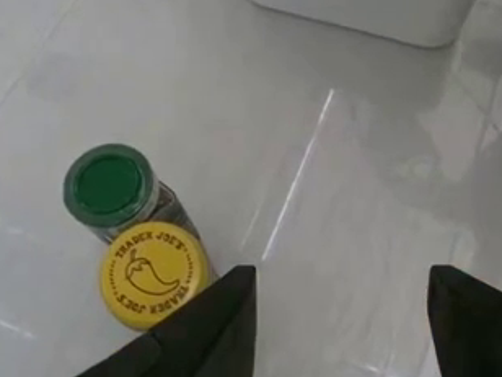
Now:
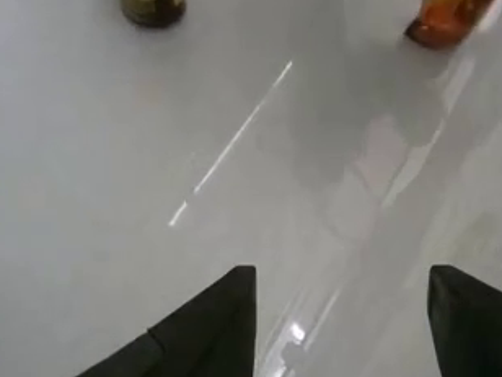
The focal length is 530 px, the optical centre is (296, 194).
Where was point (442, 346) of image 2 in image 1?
on the gripper
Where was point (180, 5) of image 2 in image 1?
hidden
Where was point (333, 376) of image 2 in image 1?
out of view
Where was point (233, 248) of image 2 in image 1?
out of view
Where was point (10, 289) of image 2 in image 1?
out of view
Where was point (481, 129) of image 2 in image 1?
out of view
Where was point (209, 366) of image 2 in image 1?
on the gripper
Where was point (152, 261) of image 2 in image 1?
out of view
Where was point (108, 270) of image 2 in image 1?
out of view
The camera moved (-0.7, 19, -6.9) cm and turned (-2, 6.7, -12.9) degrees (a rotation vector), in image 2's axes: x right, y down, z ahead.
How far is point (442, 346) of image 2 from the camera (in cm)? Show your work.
Same point in image 1: it moves with the camera, so can't triangulate
Depth by eye ≈ 9.7 cm
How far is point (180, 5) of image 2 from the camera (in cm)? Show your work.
Same point in image 1: hidden, so can't triangulate
Depth by eye ≈ 38.5 cm
